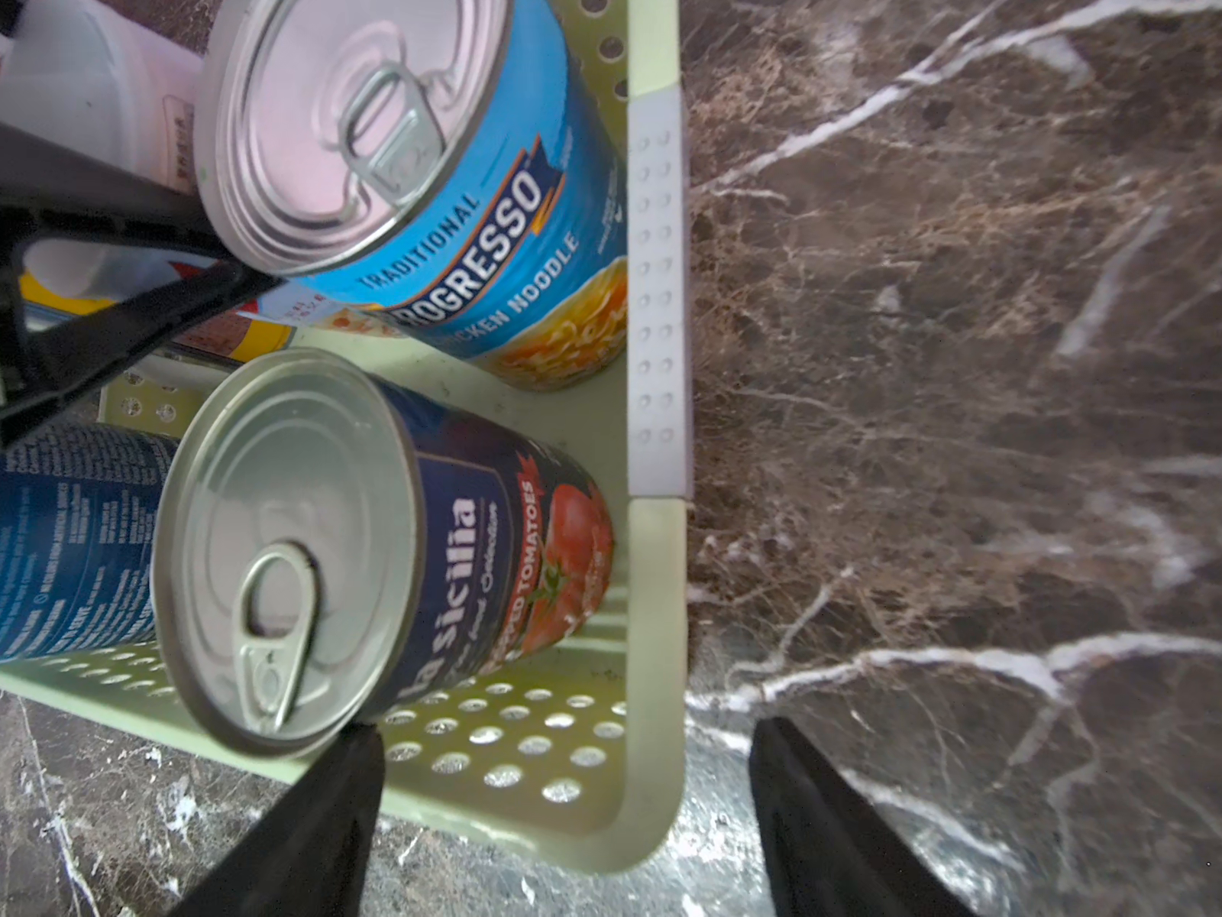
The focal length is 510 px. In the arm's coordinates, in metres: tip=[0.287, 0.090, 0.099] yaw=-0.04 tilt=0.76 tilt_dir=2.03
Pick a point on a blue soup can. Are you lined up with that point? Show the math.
Blue soup can: at (8, 545)
Going straight down, the gripper lands at: (670, 666)
Gap right in the picture ≈ -0.176 m
Gap up in the picture ≈ 0.036 m
Picture right, in the arm's axes = (cos(yaw), sin(yaw)) = (cos(-0.04), sin(-0.04)) = (0.999, -0.040)
Picture up, in the arm's axes = (-sin(yaw), cos(yaw)) = (0.040, 0.999)
Move = gap right × picture right + gap up × picture up = -0.176 × (0.999, -0.040) + 0.036 × (0.040, 0.999) = (-0.174, 0.043) m
Target = tip + move = (0.287, 0.090) + (-0.174, 0.043) = (0.113, 0.133) m
Distance to move = √((-0.174)² + 0.043²) = 0.179 m
Lined up (within 0.02 m)? 0.179 ≥ 0.02, so no
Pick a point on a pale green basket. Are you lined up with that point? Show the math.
Pale green basket: at (537, 759)
Going straight down, the gripper lands at: (670, 666)
Gap right in the picture ≈ -0.020 m
Gap up in the picture ≈ -0.012 m
Picture right, in the arm's axes = (cos(yaw), sin(yaw)) = (cos(-0.04), sin(-0.04)) = (0.999, -0.040)
Picture up, in the arm's axes = (-sin(yaw), cos(yaw)) = (0.040, 0.999)
Move = gap right × picture right + gap up × picture up = -0.020 × (0.999, -0.040) + (-0.012) × (0.040, 0.999) = (-0.020, -0.011) m
Target = tip + move = (0.287, 0.090) + (-0.020, -0.011) = (0.267, 0.079) m
Distance to move = √((-0.020)² + (-0.011)²) = 0.023 m
Lined up (within 0.02 m)? 0.023 ≥ 0.02, so no
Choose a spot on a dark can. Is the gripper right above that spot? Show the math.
Dark can: at (384, 549)
Going straight down, the gripper lands at: (670, 666)
Gap right in the picture ≈ -0.026 m
Gap up in the picture ≈ 0.035 m
Picture right, in the arm's axes = (cos(yaw), sin(yaw)) = (cos(-0.04), sin(-0.04)) = (0.999, -0.040)
Picture up, in the arm's axes = (-sin(yaw), cos(yaw)) = (0.040, 0.999)
Move = gap right × picture right + gap up × picture up = -0.026 × (0.999, -0.040) + 0.035 × (0.040, 0.999) = (-0.025, 0.036) m
Target = tip + move = (0.287, 0.090) + (-0.025, 0.036) = (0.262, 0.126) m
Distance to move = √((-0.025)² + 0.036²) = 0.044 m
Lined up (within 0.02 m)? 0.044 ≥ 0.02, so no
